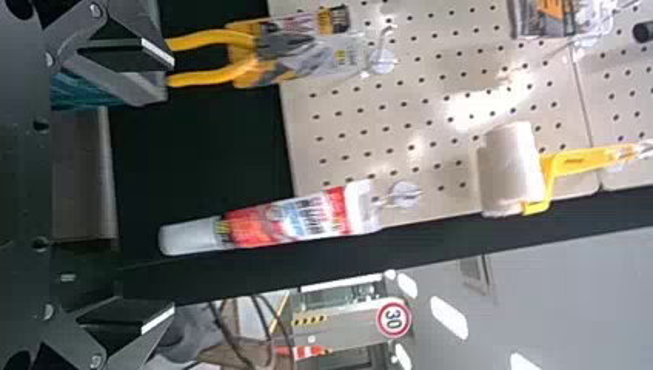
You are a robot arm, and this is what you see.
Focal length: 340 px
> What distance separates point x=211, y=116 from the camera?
Roughly 0.479 meters from the viewpoint.
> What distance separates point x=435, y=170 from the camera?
Roughly 0.433 meters from the viewpoint.
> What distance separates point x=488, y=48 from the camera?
Roughly 0.449 meters from the viewpoint.
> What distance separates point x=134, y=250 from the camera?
Roughly 0.464 meters from the viewpoint.
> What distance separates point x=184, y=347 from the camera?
Roughly 1.064 meters from the viewpoint.
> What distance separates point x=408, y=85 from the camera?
Roughly 0.441 meters from the viewpoint.
